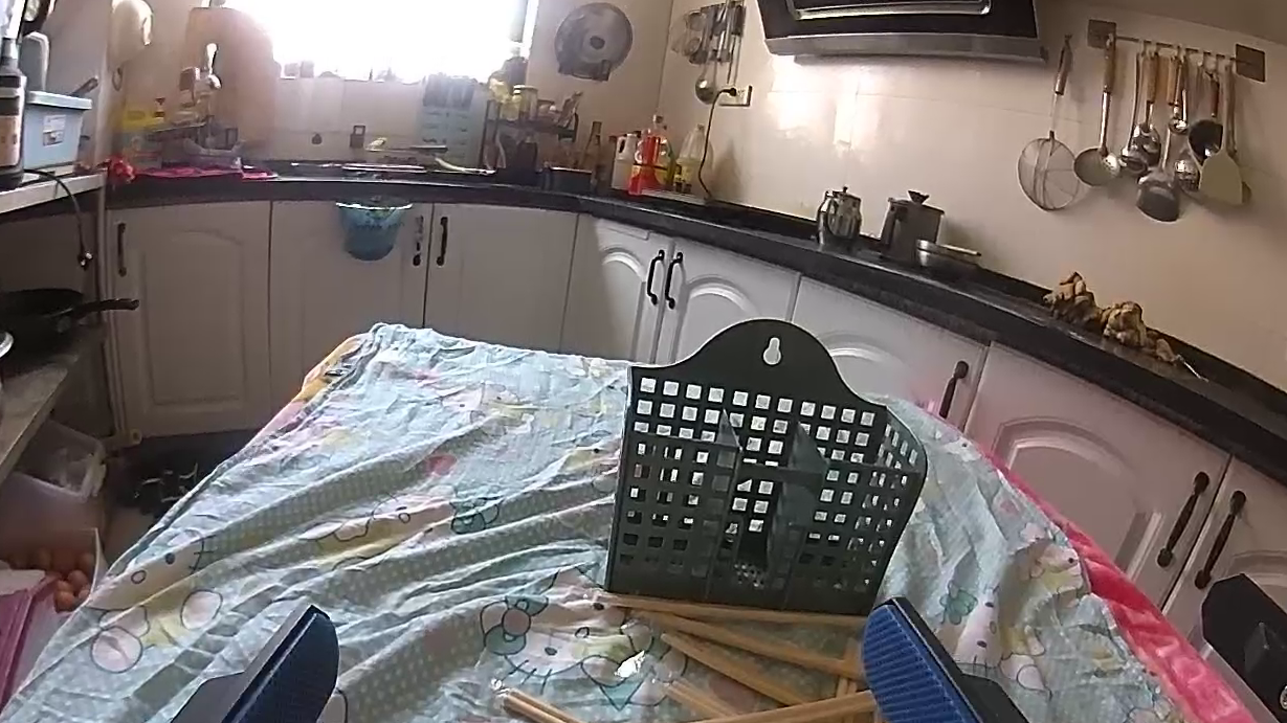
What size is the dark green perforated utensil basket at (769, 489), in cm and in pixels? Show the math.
Physical span ≈ 17.5 cm
Opposite edges: (757, 606), (788, 323)
Apparent span = √((788 - 757)² + (606 - 323)²) = 285 px
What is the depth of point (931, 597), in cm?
40.6
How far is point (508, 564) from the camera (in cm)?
39.1
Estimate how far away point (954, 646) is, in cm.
35.6
